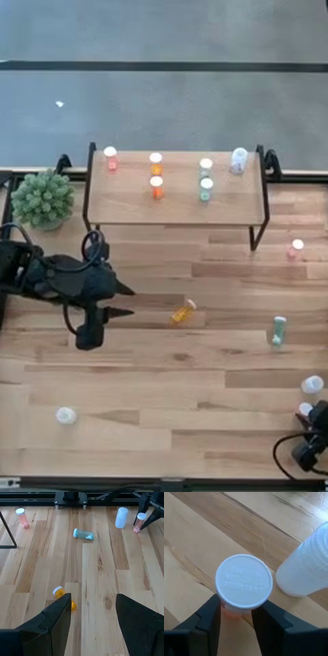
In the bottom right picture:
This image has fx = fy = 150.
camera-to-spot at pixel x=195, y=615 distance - 6.9 cm.
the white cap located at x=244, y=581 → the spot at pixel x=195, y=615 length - 2.9 cm.
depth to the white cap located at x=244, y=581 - 6.8 cm.
